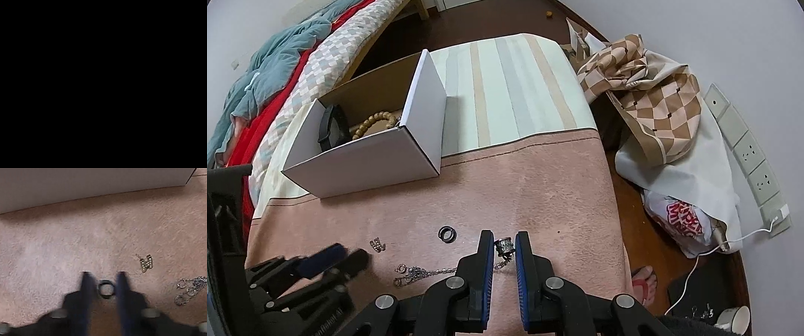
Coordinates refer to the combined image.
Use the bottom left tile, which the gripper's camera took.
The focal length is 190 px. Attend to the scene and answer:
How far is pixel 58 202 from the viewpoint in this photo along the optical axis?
0.149 meters

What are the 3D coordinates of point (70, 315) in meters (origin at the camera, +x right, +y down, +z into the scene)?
(-0.015, 0.030, 0.084)

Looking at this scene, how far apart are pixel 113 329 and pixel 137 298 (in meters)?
0.039

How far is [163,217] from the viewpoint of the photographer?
14.6 centimetres

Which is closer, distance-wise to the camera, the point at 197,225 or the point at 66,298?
the point at 66,298

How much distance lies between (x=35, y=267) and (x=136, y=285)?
0.075 metres

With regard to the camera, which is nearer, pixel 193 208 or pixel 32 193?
pixel 32 193

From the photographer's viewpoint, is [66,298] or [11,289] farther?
[11,289]

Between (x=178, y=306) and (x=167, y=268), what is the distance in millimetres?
30

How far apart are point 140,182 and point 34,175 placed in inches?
3.20

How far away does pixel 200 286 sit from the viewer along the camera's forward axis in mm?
131

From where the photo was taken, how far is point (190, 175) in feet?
0.456

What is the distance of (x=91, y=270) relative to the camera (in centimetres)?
13.4

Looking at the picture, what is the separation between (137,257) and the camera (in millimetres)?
137

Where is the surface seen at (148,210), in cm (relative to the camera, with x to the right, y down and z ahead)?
(3.7, -3.4, 14.8)

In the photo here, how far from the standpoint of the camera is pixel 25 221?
0.144 meters

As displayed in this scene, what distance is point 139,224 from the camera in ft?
0.472

